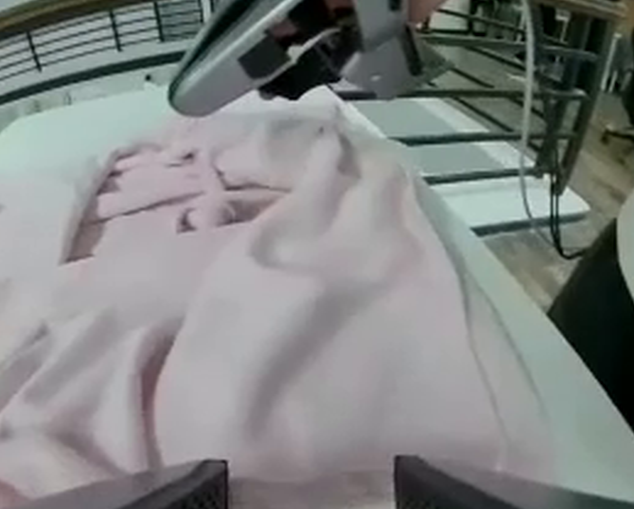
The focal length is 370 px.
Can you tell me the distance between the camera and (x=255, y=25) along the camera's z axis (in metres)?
0.167

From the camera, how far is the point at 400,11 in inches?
6.59

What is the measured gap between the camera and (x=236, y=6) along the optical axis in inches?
7.40

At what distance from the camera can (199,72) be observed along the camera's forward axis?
0.182m

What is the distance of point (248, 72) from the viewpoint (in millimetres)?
184

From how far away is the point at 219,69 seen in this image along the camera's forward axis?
181mm

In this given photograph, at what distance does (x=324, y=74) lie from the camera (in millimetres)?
223
